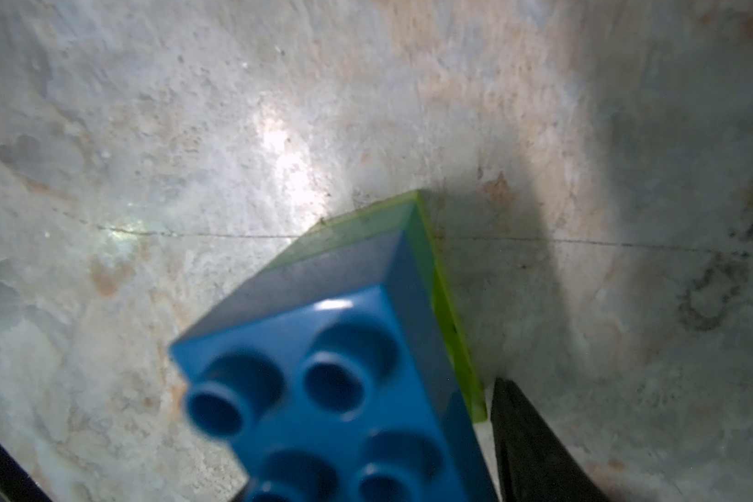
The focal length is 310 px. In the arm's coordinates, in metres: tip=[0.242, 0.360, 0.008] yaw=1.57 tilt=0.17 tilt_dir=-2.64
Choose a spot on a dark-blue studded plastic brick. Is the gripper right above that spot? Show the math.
Dark-blue studded plastic brick: pixel (342, 395)
Spot straight below the gripper: (411, 396)
Gap right in the picture ≈ -0.007 m
Gap up in the picture ≈ 0.040 m
Picture right, in the arm's axes = (cos(yaw), sin(yaw)) = (cos(1.57), sin(1.57)) = (0.001, 1.000)
Picture up, in the arm's axes = (-sin(yaw), cos(yaw)) = (-1.000, 0.001)
Move = gap right × picture right + gap up × picture up = -0.007 × (0.001, 1.000) + 0.040 × (-1.000, 0.001) = (-0.040, -0.007) m
Target = tip + move = (0.242, 0.360) + (-0.040, -0.007) = (0.202, 0.353) m
Distance to move = √((-0.040)² + (-0.007)²) = 0.041 m
Lined up (within 0.02 m)? 0.041 ≥ 0.02, so no
